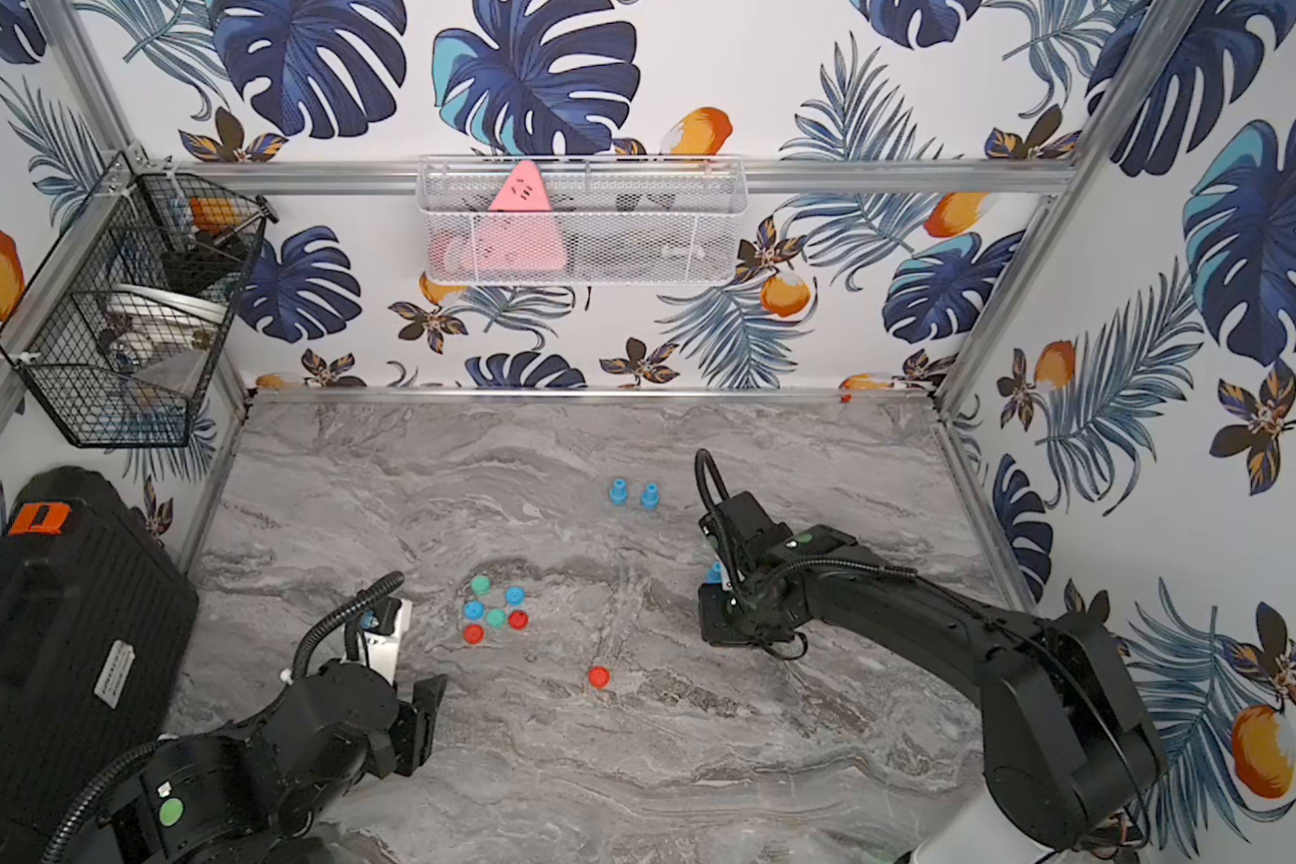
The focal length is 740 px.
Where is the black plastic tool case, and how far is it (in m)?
(74, 660), 0.726 m
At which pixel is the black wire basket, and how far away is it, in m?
(121, 342), 0.847 m
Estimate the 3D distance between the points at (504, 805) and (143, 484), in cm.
64.3
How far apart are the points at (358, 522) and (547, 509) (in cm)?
27.6
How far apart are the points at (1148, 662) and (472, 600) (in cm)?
80.0
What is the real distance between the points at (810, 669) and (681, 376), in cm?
53.7
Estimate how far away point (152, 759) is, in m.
0.490
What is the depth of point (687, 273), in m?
0.928
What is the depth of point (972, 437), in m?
1.224
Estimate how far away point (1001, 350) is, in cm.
113.9
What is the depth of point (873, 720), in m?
0.900
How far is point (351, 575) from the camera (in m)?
1.030
